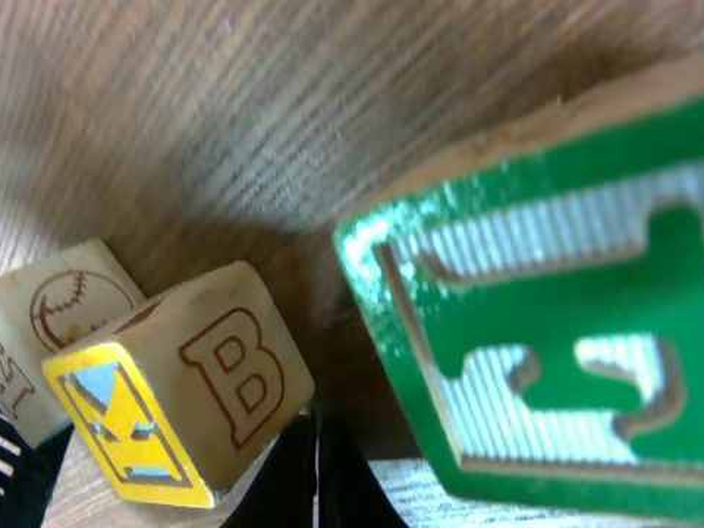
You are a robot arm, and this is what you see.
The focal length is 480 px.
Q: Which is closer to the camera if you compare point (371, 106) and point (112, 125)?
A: Point (371, 106).
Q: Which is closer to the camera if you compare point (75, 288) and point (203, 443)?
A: Point (203, 443).
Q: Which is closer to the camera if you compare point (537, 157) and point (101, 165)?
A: Point (537, 157).
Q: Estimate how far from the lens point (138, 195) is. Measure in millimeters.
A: ~94mm.
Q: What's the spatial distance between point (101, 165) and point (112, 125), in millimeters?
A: ~10mm.
